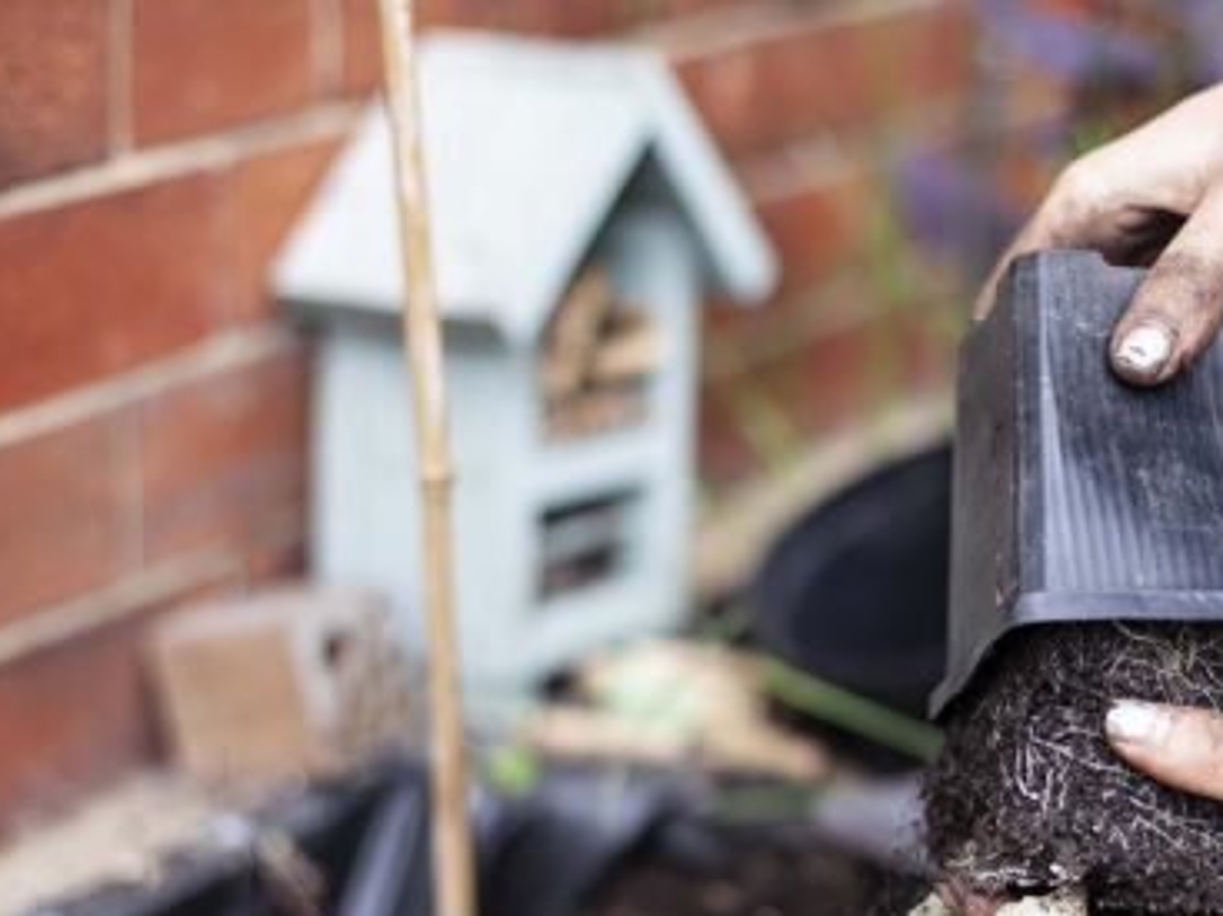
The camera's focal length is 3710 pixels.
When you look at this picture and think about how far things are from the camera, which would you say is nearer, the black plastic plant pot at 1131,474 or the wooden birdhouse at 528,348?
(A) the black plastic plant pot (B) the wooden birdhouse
A
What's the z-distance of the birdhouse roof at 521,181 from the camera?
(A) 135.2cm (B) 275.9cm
A
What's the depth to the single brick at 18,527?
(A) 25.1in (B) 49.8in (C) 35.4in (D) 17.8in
B
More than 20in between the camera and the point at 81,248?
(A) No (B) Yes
B
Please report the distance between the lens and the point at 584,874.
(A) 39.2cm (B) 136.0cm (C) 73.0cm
B
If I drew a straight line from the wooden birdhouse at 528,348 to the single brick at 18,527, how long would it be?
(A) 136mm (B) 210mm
B
